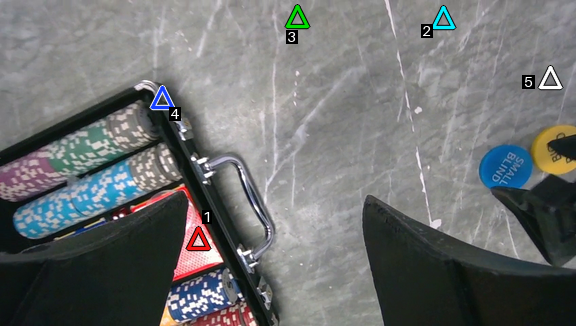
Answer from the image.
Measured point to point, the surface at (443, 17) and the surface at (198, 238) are 32.7 cm apart.
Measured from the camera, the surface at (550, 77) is 28.4 cm away.
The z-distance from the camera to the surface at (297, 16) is 28.5 cm.
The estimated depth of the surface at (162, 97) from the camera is 27.4 cm.
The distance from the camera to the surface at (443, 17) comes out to 27.8 cm.
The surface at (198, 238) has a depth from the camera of 30.4 cm.
